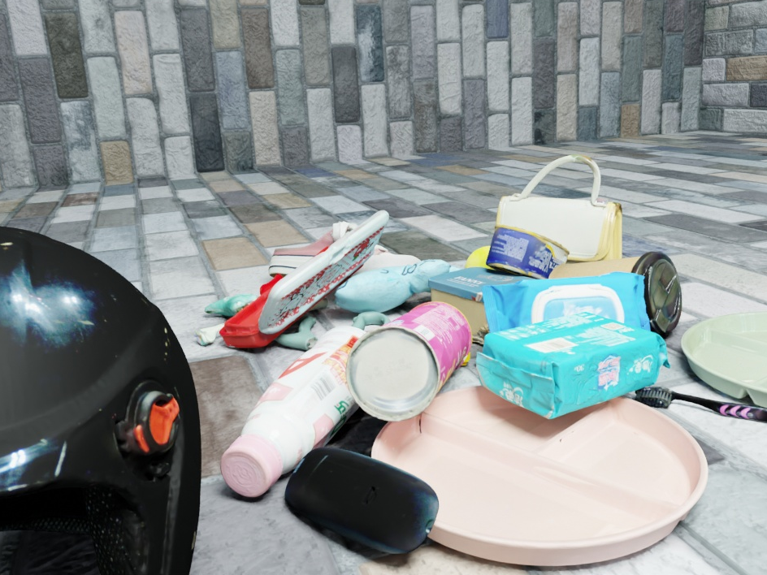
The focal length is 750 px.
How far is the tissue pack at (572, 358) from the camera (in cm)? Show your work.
Edges: (483, 384), (666, 342)
Actual size ~ 15.2 cm
Size in pixels = sqrt((666 - 483)**2 + (384 - 342)**2) = 188 px
Distance = focal length * actual size / size in pixels = 750 * 15.2 / 188 = 60.6 cm
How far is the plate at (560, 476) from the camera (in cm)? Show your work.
Edges: (372, 457), (707, 480)
Actual size ~ 23.9 cm
Size in pixels = sqrt((707 - 372)**2 + (480 - 457)**2) = 336 px
Distance = focal length * actual size / size in pixels = 750 * 23.9 / 336 = 53.3 cm
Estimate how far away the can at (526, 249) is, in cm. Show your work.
Edges: (491, 241), (566, 260)
Actual size ~ 9.4 cm
Size in pixels = sqrt((566 - 491)**2 + (260 - 241)**2) = 77 px
Distance = focal length * actual size / size in pixels = 750 * 9.4 / 77 = 91.6 cm
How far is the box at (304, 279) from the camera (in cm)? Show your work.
Edges: (226, 345), (388, 214)
Actual size ~ 23.6 cm
Size in pixels = sqrt((388 - 226)**2 + (345 - 214)**2) = 208 px
Distance = focal length * actual size / size in pixels = 750 * 23.6 / 208 = 85.1 cm
